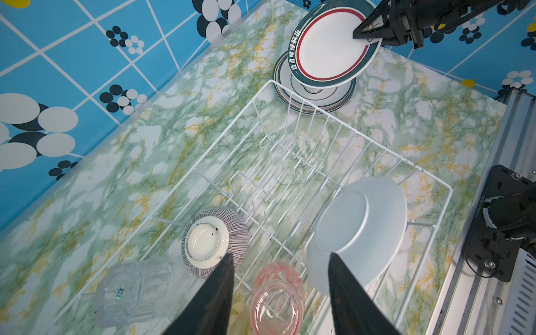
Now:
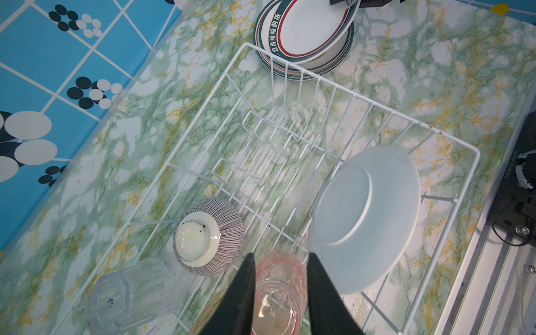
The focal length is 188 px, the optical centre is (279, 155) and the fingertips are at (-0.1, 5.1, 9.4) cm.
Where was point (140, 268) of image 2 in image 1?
[148, 264]
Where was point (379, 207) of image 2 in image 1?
[374, 225]
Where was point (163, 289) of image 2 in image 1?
[167, 288]
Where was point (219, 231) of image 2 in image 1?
[228, 236]
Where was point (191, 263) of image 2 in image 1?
[200, 264]
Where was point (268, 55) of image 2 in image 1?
[287, 91]
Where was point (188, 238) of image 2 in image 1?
[200, 238]
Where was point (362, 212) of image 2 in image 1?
[360, 226]
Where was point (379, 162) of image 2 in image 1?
[375, 188]
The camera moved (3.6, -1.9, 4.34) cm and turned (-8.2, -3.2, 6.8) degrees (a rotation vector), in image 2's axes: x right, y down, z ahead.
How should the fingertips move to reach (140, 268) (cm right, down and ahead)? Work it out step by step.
Match in image 1: (148, 264)
Lens distortion: small
Corrected for the turn = (148, 264) rotated by (8.2, 3.2, -6.8) degrees = (182, 240)
Parallax in x = 182 - 140 = 42 px
Pixels from centre = 182 - 279 = -97 px
Depth = (focal length * move right - pixels from centre * move ahead) / parallax = (188 * 3.6 - (-97) * 4.34) / 42 = (676.8 - (-420.98)) / 42 = 1097.78 / 42 = 26.1 cm
Right of the camera ≈ -19.4 cm
Down from the camera ≈ 14.7 cm
Offset = (right, down, depth) - fingertips = (-19.4, 14.7, 26.1) - (-0.1, 5.1, 9.4) = (-19.3, 9.6, 16.7) cm
Would the fingertips close on that exact spot? no
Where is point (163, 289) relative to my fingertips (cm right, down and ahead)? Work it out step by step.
Match in image 1: (167, 288)
Lens distortion: small
Corrected for the turn = (167, 288) rotated by (8.2, 3.2, -6.8) degrees = (203, 258)
Parallax in x = 203 - 163 = 40 px
Pixels from centre = 203 - 279 = -76 px
Depth = (focal length * move right - pixels from centre * move ahead) / parallax = (188 * 3.6 - (-76) * 4.34) / 40 = (676.8 - (-329.84)) / 40 = 1006.64 / 40 = 25.2 cm
Right of the camera ≈ -15.7 cm
Down from the camera ≈ 16.9 cm
Offset = (right, down, depth) - fingertips = (-15.7, 16.9, 25.2) - (-0.1, 5.1, 9.4) = (-15.6, 11.8, 15.8) cm
Would the fingertips close on that exact spot? no
